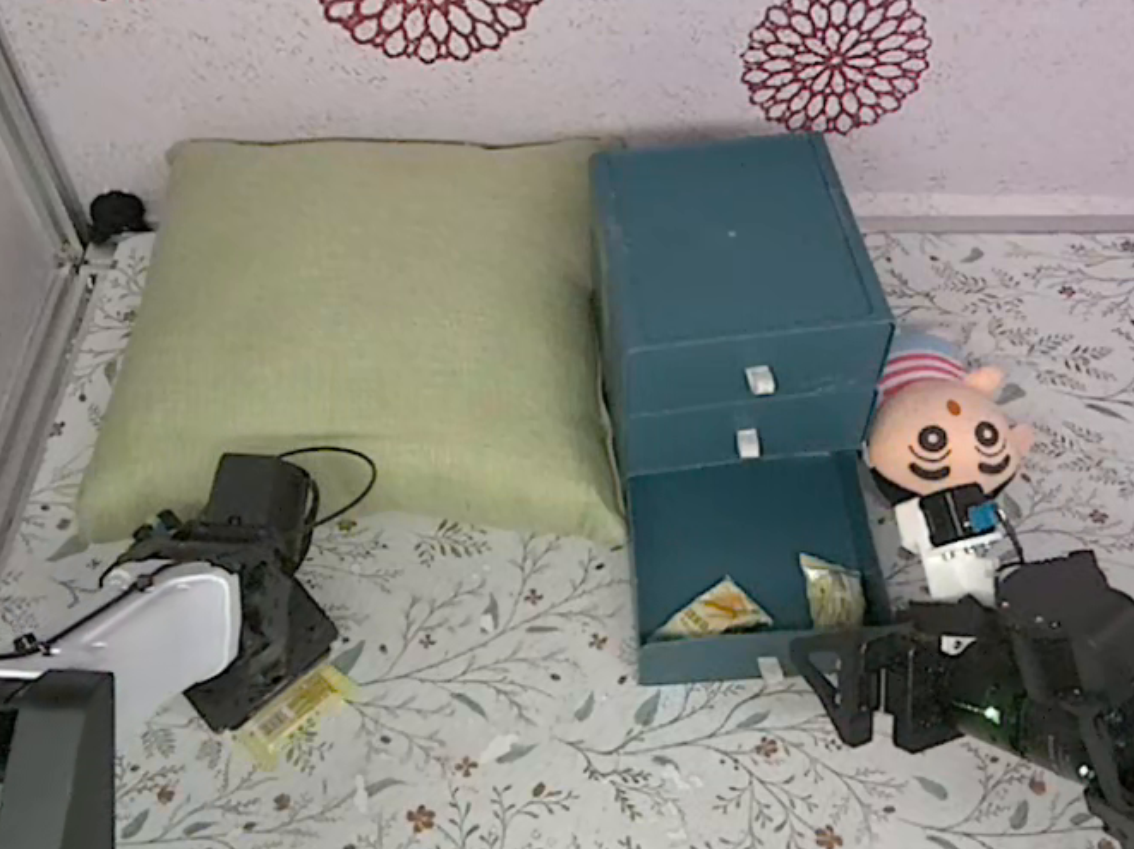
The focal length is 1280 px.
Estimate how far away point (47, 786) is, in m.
0.466
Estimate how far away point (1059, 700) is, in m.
0.641
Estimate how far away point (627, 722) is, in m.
0.925
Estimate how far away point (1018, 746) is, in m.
0.693
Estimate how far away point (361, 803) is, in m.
0.889
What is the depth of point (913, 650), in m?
0.715
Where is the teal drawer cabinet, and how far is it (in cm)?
(743, 295), 89.4 cm
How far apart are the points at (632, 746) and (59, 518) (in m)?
0.500
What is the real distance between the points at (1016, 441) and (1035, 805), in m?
0.272
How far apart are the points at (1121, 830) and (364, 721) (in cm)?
52.9
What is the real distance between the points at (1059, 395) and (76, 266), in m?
0.938
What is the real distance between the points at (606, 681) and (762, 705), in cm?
11.6
